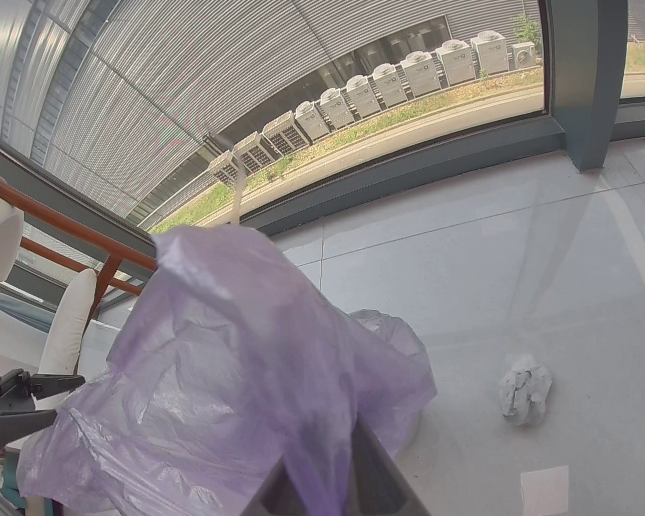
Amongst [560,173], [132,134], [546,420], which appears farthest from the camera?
[132,134]

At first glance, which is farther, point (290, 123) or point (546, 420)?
point (290, 123)

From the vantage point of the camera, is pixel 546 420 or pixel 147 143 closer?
pixel 546 420

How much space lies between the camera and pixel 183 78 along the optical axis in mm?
463

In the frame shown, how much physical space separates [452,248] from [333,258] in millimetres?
276

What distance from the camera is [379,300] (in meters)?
0.512

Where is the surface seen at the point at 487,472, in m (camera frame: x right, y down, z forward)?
(0.244, 0.314, 0.263)

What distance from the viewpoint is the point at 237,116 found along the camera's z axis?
21.99 inches

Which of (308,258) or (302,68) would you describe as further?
(308,258)

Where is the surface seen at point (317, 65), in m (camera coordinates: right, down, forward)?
(-0.015, -0.384, 0.456)

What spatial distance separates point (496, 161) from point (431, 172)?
5.69 inches

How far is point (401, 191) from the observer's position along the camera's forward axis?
0.603 metres

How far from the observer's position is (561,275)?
1.106 feet

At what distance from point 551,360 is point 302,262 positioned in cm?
57.8

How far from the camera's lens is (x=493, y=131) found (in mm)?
482

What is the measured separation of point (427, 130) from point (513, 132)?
7.68 inches

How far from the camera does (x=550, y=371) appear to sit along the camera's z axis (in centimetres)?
28.6

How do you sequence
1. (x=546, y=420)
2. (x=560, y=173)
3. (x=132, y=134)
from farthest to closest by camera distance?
(x=132, y=134)
(x=560, y=173)
(x=546, y=420)

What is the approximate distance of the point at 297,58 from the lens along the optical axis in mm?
443

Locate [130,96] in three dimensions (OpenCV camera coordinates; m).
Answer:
(-0.446, -0.381, 0.476)

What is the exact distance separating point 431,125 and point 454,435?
62.5cm

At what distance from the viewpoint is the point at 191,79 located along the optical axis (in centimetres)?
46.7

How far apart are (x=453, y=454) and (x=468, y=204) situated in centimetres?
47.2
